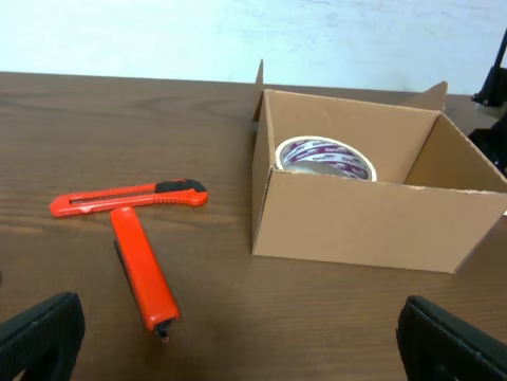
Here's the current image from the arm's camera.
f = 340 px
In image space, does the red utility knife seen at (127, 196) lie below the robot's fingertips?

No.

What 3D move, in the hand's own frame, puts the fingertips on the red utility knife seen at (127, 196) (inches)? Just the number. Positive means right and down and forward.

[-4.4, 3.3, 9.2]

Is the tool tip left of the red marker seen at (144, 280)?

No.

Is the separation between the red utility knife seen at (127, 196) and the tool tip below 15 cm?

No.

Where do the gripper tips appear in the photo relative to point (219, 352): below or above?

Above.

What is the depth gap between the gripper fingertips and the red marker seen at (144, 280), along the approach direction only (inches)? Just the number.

4.5

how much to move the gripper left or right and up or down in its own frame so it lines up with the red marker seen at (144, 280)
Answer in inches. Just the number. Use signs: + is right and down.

[-2.6, 3.4]

